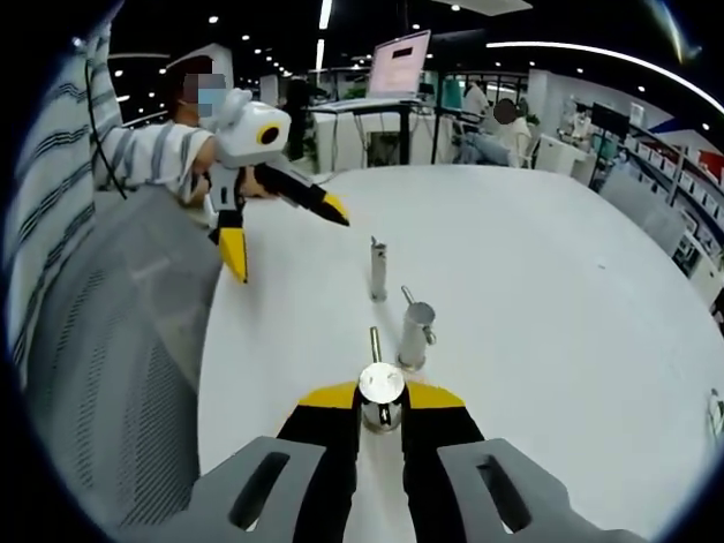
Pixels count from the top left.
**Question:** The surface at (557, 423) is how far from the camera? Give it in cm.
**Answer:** 12.6

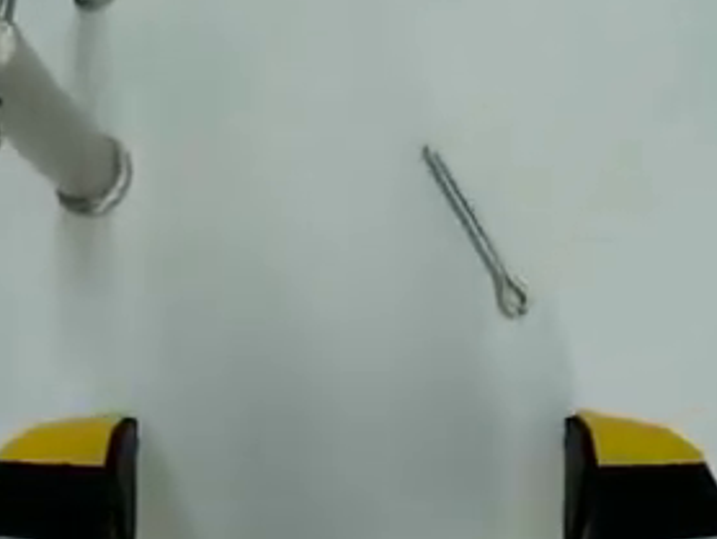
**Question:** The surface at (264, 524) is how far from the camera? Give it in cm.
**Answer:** 12.6

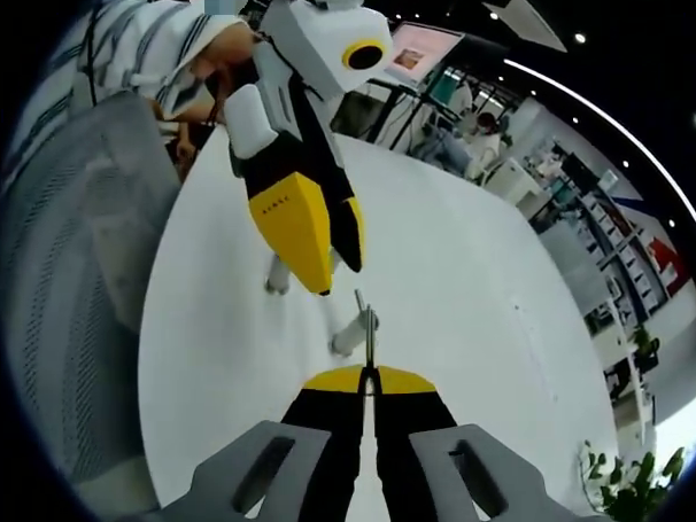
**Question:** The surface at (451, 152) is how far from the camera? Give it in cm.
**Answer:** 187.2

